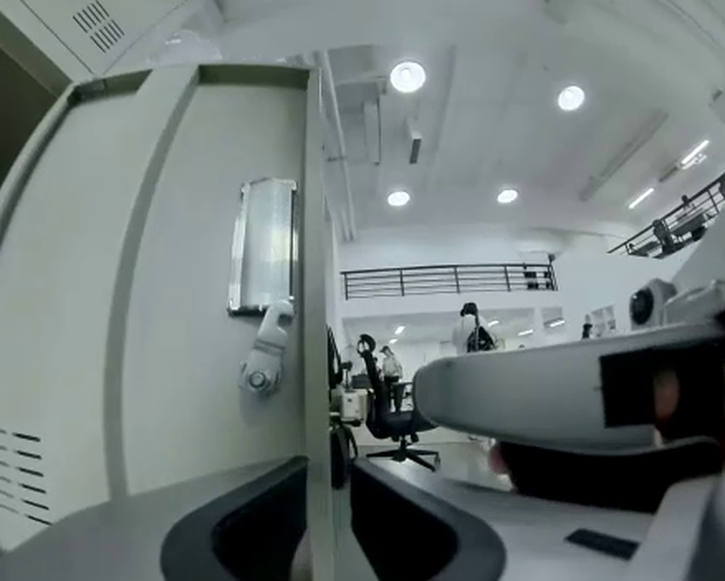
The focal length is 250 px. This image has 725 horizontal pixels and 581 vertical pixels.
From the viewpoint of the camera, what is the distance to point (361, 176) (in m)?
5.79

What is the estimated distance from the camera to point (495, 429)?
59 mm

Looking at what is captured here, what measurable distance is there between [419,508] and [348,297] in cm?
666.9

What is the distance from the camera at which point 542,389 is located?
0.185 ft

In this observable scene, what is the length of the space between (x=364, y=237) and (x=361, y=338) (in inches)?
219.39

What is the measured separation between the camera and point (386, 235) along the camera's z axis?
7.29m

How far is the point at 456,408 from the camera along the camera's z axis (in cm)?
6.7

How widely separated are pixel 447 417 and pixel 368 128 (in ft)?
18.48

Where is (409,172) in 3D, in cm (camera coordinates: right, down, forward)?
(112.0, -275.3, 578.8)

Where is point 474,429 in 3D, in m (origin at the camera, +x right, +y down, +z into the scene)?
(0.033, 0.038, 0.062)

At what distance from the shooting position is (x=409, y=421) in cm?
187.3

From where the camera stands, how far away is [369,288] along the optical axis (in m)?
6.77

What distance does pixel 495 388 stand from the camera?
63 millimetres

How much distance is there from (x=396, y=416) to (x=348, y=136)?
16.624 feet

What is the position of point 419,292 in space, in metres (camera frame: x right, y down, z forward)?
(1.510, 0.026, 6.664)

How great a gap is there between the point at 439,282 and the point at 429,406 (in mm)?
6959

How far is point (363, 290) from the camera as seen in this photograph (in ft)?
22.14
